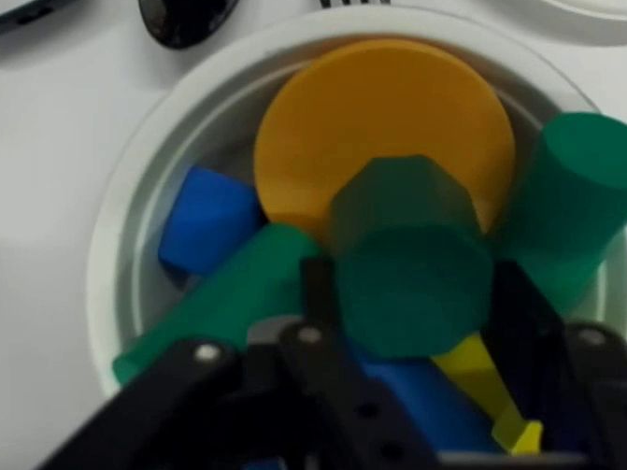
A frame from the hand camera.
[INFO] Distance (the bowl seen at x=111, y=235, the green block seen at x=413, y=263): 7.8 cm
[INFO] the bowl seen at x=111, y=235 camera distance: 17.6 cm
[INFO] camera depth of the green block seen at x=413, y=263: 15.6 cm
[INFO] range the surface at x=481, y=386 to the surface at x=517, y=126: 7.1 cm
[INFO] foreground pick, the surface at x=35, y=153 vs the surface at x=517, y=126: the surface at x=517, y=126
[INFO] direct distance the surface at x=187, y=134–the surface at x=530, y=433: 11.3 cm
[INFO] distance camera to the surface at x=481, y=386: 17.8 cm
